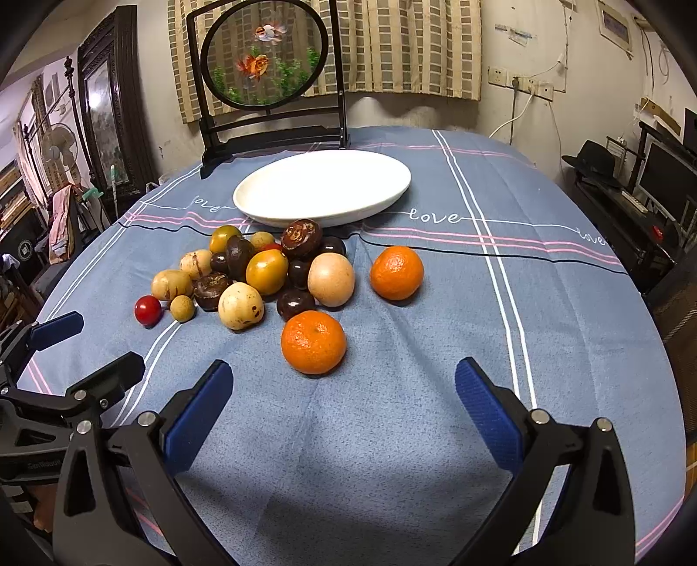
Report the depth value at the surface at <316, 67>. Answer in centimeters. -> 42.8 cm
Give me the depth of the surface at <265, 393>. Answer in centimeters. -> 17.0 cm
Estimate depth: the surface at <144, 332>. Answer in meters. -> 0.215 m
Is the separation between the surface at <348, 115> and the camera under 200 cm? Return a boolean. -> True
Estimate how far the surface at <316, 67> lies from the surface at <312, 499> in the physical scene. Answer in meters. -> 0.664 m
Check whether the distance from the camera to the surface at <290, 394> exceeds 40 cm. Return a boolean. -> False
